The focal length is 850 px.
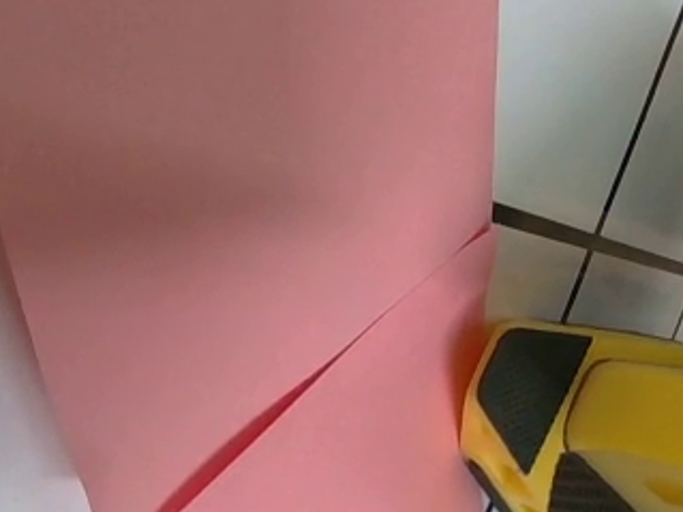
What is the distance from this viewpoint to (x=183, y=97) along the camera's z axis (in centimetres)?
9.6

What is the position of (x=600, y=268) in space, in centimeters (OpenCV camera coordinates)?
(6.5, 0.3, 22.1)

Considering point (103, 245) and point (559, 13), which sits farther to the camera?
point (559, 13)

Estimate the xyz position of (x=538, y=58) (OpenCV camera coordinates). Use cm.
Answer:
(3.6, -3.7, 15.8)

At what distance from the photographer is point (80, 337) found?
97mm

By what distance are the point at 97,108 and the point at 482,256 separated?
97mm

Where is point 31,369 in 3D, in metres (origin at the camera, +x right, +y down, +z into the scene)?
(-0.035, 0.013, 0.095)

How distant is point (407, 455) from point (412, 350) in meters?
0.023

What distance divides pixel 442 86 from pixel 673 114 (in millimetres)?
110

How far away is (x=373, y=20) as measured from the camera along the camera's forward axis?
0.118 metres

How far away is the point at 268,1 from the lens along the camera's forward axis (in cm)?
10.1

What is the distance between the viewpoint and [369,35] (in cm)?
11.9

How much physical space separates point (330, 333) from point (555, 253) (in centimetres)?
7.9

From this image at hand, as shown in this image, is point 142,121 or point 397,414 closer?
point 142,121

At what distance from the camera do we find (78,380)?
0.327 ft

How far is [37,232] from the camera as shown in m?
0.088

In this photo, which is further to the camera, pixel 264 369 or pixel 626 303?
pixel 626 303

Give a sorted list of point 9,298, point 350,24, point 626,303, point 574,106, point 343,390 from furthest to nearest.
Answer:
point 626,303 > point 574,106 > point 343,390 > point 350,24 > point 9,298

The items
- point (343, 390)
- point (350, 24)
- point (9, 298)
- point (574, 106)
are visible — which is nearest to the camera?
point (9, 298)

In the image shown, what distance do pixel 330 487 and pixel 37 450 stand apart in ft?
0.205

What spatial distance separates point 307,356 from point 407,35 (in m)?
0.051

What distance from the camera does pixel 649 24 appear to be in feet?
0.626

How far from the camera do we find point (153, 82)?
0.301 feet
